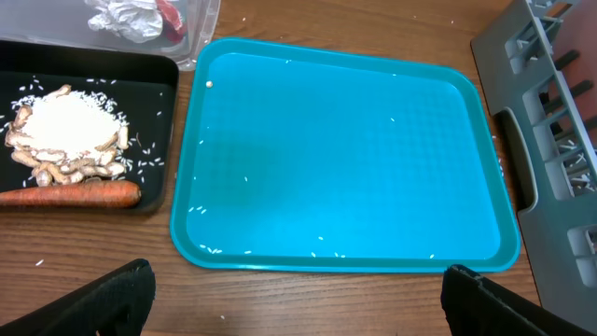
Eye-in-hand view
Report fingertip-to-black tray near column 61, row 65 range. (Unit: m)
0.405 metres
Could you tell me how far to the left or right the grey dish rack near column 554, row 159 is from the fingers? (Unit: m)
right: 0.315 metres
Depth reading at the grey dish rack? (Unit: m)
0.369 metres
